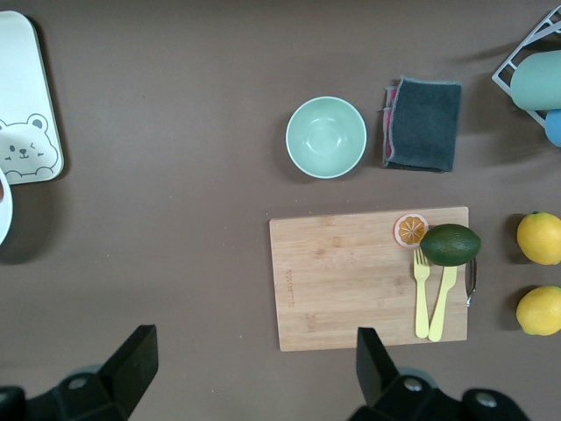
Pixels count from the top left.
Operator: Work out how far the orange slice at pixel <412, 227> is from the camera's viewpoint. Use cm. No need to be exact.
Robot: 56
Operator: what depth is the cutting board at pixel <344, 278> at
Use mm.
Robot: 579
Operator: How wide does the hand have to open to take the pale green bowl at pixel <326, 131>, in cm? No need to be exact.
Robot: 12
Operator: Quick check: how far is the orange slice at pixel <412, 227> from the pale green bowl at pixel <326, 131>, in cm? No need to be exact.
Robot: 21
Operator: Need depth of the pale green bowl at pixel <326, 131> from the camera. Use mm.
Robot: 541
